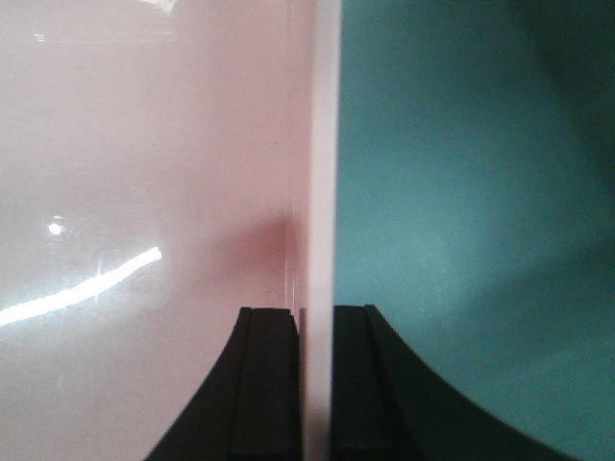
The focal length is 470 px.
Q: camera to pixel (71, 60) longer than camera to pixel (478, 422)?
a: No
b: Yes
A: b
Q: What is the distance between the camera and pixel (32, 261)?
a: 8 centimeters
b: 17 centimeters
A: b
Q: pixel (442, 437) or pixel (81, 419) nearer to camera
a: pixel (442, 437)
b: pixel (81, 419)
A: a
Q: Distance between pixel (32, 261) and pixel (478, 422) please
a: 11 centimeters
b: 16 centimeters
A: b
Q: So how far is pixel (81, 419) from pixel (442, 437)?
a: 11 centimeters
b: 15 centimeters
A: b
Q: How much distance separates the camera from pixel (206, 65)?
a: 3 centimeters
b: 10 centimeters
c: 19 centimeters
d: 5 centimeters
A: c
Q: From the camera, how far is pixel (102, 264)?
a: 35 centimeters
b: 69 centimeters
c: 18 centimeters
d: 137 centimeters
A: c
